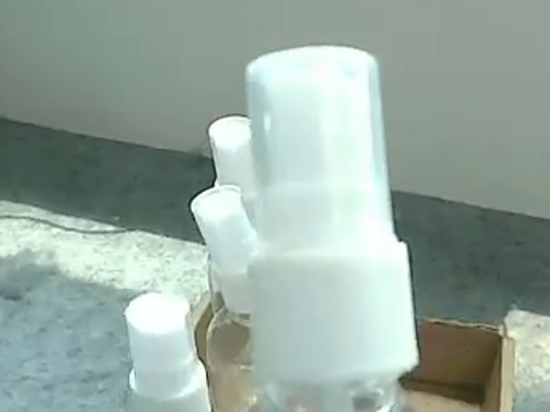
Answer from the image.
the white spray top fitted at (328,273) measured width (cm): 1.9
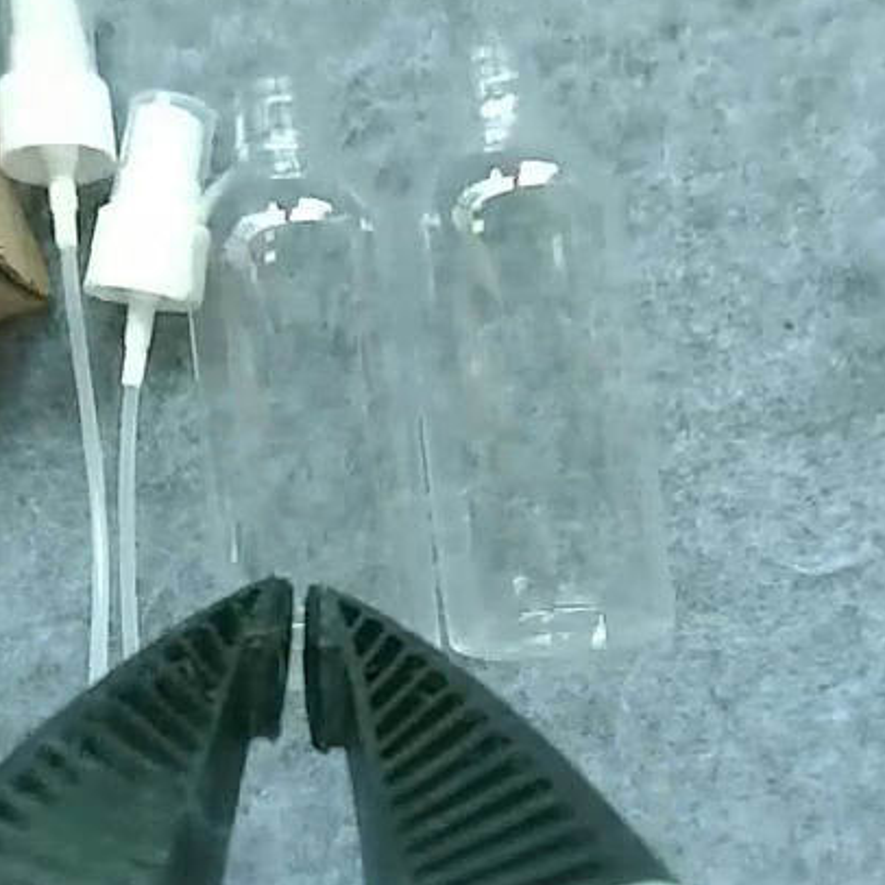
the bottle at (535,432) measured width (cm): 4.4
